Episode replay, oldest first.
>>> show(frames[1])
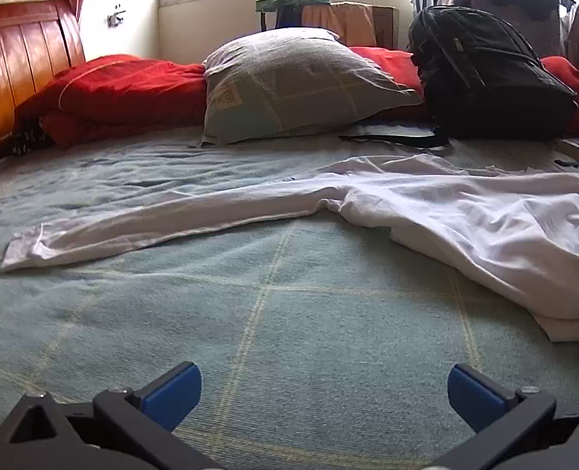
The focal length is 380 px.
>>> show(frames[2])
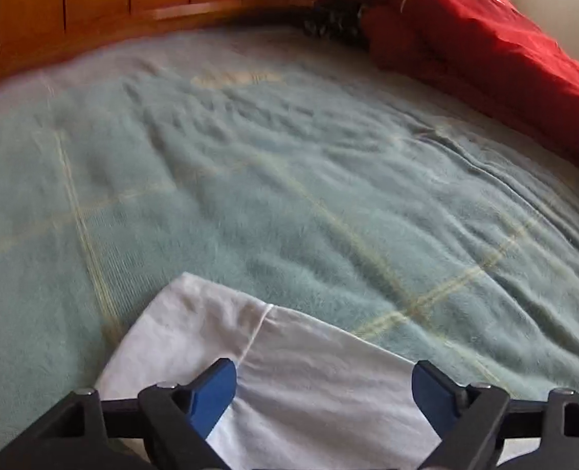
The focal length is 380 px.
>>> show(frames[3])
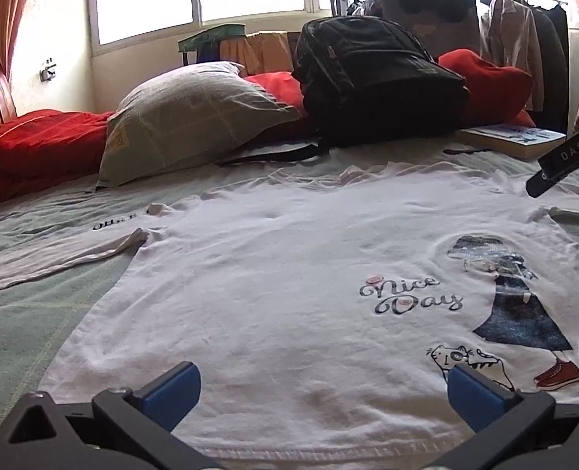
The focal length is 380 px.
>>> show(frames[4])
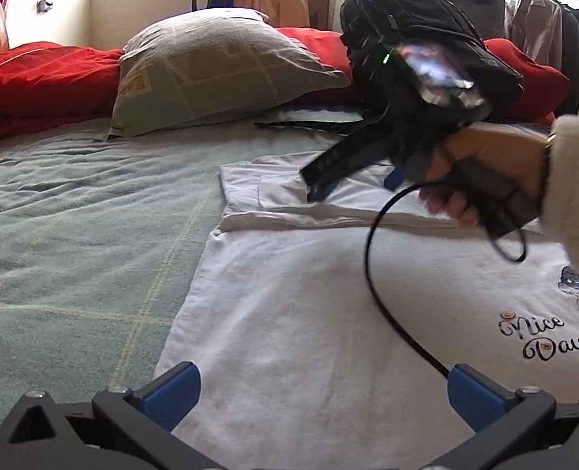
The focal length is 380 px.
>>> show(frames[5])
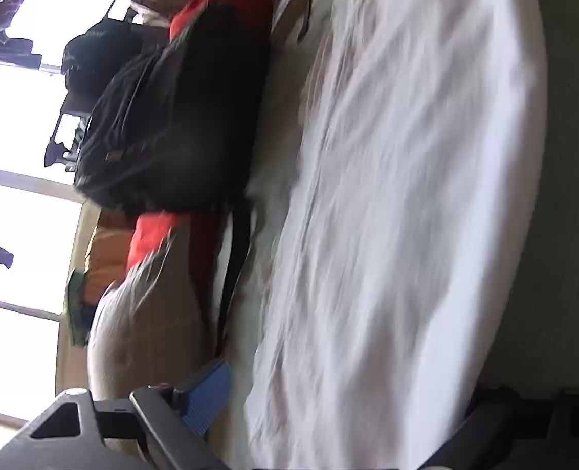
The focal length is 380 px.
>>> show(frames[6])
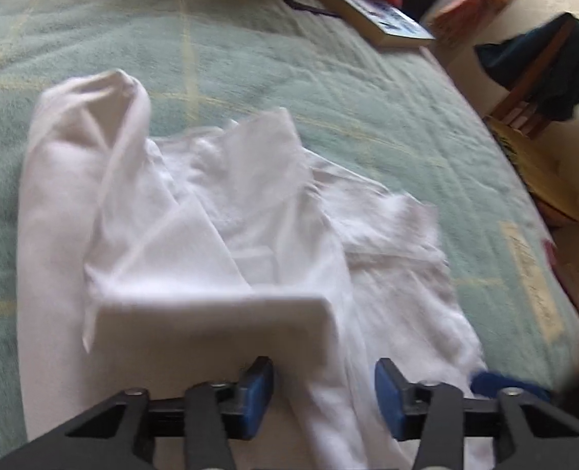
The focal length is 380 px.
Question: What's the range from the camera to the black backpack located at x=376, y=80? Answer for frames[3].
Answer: 68.2 centimeters

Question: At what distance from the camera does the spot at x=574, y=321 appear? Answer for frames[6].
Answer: 42.7 centimeters

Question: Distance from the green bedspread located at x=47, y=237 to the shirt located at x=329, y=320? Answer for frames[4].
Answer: 28.7 centimeters

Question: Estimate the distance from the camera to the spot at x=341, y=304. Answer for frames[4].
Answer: 25.6 centimeters

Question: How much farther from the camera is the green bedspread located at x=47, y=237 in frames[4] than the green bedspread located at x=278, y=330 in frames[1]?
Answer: 6.2 centimeters

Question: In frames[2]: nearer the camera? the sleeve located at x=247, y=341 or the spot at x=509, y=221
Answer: the sleeve located at x=247, y=341

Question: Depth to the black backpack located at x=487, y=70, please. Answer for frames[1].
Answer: 63.9 centimeters

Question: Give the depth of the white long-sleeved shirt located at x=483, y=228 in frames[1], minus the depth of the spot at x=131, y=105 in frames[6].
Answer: 19.4 centimeters

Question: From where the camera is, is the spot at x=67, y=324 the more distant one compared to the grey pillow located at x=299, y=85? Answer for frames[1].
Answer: no

